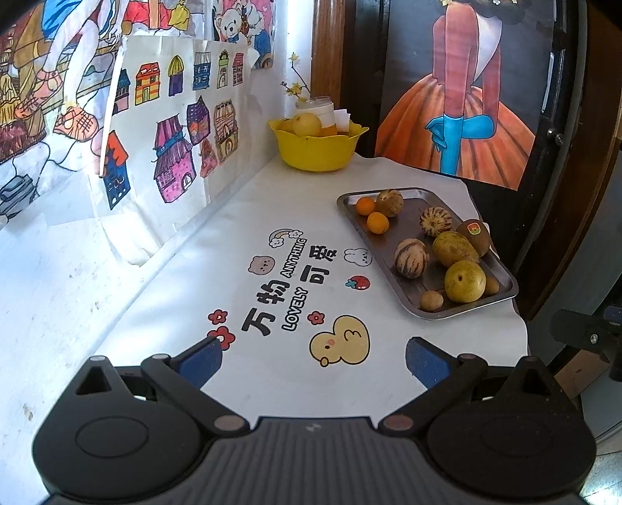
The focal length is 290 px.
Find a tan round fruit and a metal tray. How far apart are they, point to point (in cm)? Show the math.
Tan round fruit: pixel (411, 258), depth ≈ 34.6 cm
Metal tray: pixel (418, 199), depth ≈ 53.1 cm
Offset in the image plane ≈ 15.1 cm
Depth offset = 53.1 - 34.6 = 18.5 cm
Straight-line distance = √(offset in the image plane² + depth offset²) = √(15.1² + 18.5²) = 23.9 cm
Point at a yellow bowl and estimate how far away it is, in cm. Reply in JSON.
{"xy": [303, 153], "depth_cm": 55.2}
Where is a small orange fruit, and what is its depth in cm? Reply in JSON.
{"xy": [376, 222], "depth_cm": 42.3}
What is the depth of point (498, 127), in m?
0.755
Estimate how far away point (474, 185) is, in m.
0.916
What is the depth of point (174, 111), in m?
0.288
